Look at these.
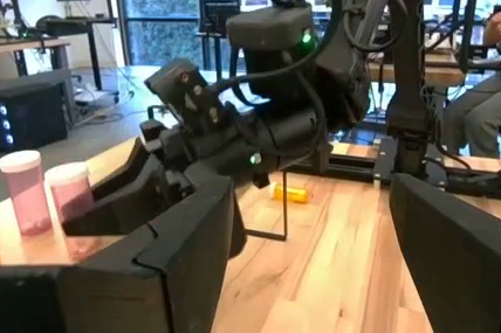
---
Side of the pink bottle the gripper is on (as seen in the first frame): right
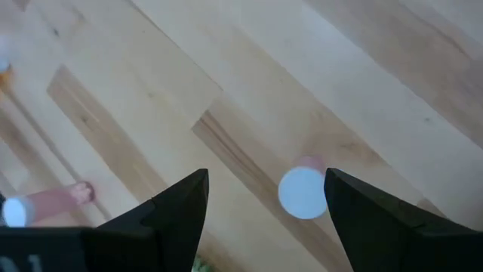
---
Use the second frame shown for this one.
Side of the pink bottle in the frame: left.
